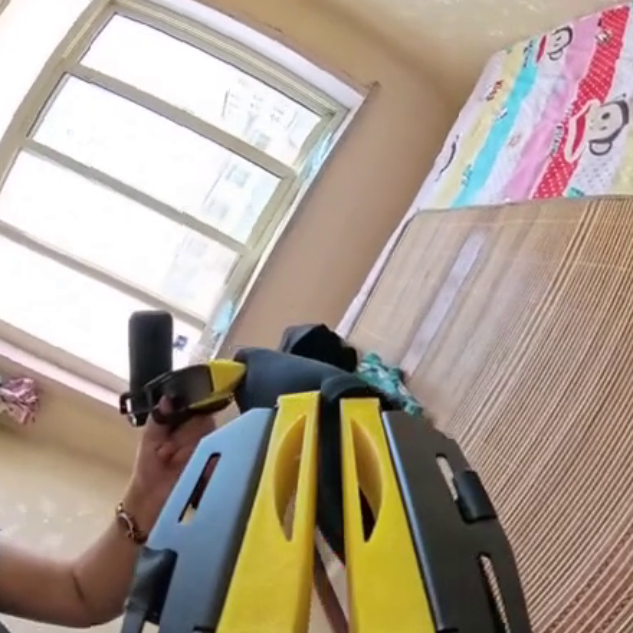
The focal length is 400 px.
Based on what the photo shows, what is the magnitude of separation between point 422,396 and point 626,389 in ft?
1.335

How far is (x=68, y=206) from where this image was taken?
1.777 meters

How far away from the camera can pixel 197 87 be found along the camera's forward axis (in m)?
1.856

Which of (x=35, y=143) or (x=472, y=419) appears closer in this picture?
(x=472, y=419)

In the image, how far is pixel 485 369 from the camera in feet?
2.184

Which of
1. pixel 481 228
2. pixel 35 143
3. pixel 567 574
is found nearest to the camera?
pixel 567 574

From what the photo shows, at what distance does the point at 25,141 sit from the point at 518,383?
228.6cm

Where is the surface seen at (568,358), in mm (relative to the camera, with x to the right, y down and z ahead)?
(370, 47, 528)

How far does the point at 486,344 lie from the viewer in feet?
2.280

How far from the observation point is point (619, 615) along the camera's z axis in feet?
0.898

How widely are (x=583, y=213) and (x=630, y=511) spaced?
519mm

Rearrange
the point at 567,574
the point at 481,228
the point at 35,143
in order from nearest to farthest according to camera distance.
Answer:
1. the point at 567,574
2. the point at 481,228
3. the point at 35,143

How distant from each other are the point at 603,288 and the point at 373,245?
1298 mm

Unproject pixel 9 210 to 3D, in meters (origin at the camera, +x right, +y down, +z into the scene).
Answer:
(-1.523, -0.612, 1.699)

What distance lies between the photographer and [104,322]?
1.891 metres

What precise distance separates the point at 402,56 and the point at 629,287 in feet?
5.519

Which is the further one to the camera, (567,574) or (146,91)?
(146,91)

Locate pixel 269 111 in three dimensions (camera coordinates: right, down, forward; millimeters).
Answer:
(-228, -1041, 1945)

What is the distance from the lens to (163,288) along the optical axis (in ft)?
6.338

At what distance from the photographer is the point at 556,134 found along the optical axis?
2.716 feet

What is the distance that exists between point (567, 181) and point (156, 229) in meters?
1.737

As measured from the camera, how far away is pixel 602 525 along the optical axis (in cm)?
35.7
